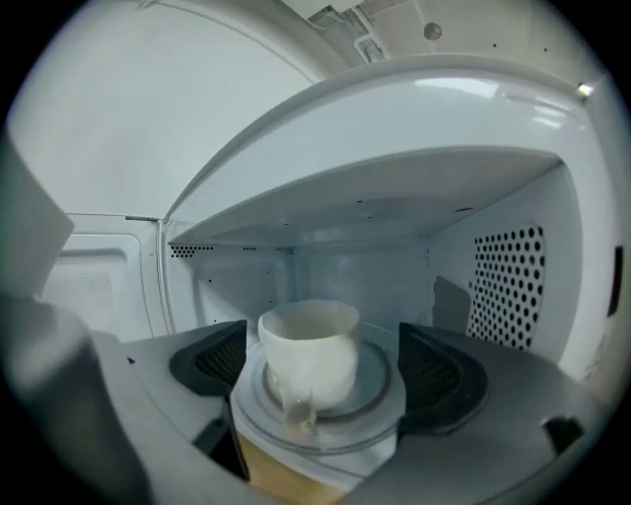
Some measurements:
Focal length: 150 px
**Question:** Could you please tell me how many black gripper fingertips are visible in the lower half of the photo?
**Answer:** Two fingertips

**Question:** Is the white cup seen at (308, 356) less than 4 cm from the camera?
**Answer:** No

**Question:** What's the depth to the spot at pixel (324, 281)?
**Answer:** 33.3 cm

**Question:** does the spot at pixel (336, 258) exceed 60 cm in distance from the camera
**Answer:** No

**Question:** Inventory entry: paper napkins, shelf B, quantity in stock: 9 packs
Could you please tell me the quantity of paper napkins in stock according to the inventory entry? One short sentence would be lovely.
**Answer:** The inventory entry lists 9 packs of paper napkins in stock.

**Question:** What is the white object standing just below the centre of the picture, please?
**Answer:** A white cup

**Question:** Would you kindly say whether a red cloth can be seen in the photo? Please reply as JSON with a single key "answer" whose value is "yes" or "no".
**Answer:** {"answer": "no"}

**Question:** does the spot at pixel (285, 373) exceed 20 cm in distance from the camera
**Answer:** No

